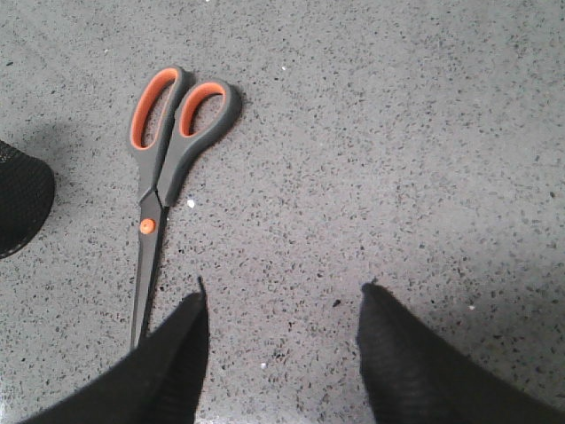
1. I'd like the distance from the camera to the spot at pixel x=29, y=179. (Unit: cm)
30.3
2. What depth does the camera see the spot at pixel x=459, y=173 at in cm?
23.2
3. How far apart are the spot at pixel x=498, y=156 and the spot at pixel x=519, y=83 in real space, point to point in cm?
4.7
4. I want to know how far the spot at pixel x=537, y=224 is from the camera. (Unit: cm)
21.2
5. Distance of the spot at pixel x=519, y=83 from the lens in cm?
24.1
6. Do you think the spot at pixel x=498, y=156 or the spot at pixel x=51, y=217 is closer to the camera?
spot at pixel x=498, y=156
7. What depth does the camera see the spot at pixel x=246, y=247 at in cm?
25.5
